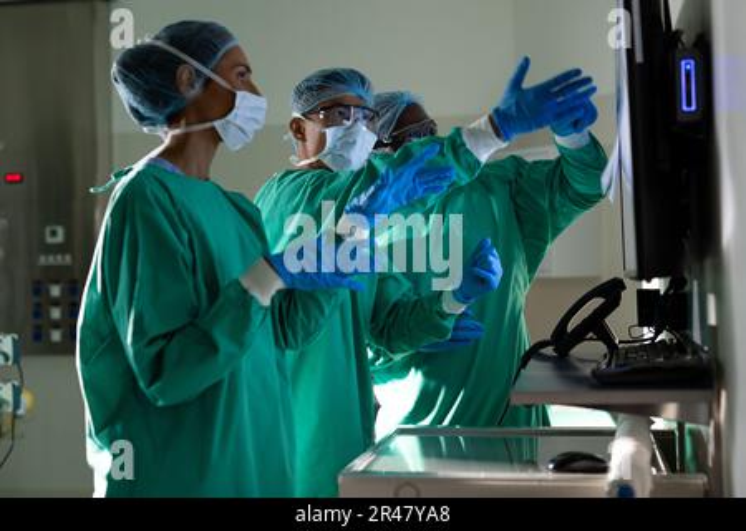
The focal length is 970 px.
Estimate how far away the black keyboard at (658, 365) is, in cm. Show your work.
Edges: (592, 371), (711, 371)
Real size across the line of sight ≈ 14.1 cm
Apparent size = 711 − 592 = 119 px
Distance from the camera = focal length × real size ÷ apparent size = 970 × 14.1 ÷ 119 = 114.9 cm
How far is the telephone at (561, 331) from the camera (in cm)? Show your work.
Edges: (515, 380), (618, 277)
Real size across the line of sight ≈ 24.8 cm
Apparent size = √((618 − 515)² + (380 − 277)²) = 146 px
Distance from the camera = focal length × real size ÷ apparent size = 970 × 24.8 ÷ 146 = 164.8 cm
